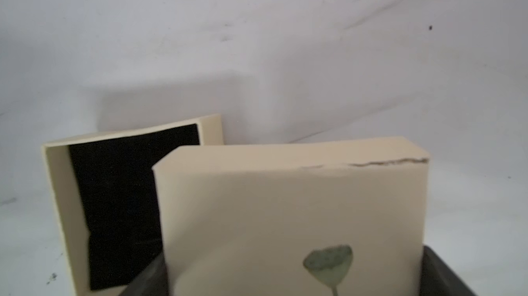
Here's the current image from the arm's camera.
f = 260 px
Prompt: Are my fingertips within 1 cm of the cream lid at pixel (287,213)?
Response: Nope.

